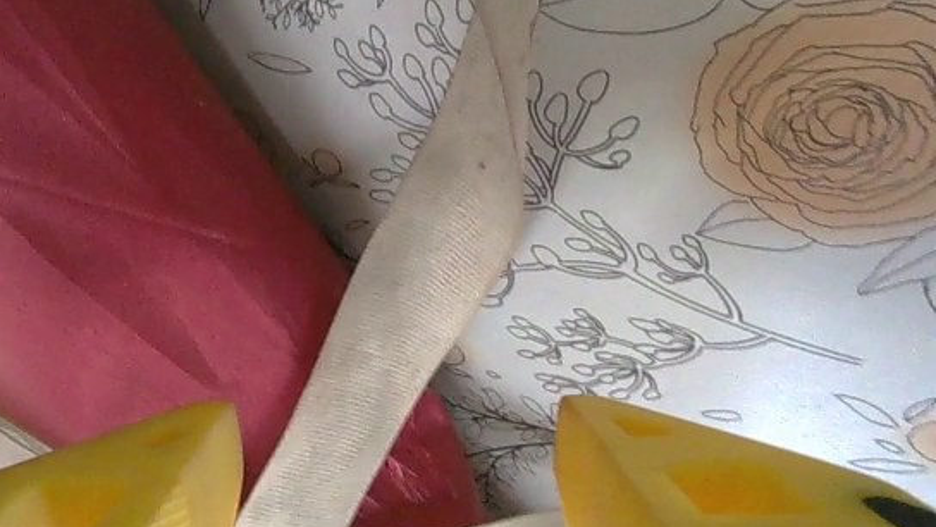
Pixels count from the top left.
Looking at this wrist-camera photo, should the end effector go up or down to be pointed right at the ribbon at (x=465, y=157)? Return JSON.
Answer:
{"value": "up"}
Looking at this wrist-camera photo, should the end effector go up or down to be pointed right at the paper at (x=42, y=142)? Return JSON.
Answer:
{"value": "up"}
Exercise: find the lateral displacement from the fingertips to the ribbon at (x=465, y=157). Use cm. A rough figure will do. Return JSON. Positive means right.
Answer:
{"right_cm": 1}
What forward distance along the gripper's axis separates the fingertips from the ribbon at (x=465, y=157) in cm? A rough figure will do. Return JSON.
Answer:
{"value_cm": 3}
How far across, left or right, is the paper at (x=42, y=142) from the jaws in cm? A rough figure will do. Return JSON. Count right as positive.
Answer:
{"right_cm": -5}
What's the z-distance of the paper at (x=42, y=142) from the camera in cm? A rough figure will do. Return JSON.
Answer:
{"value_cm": 10}
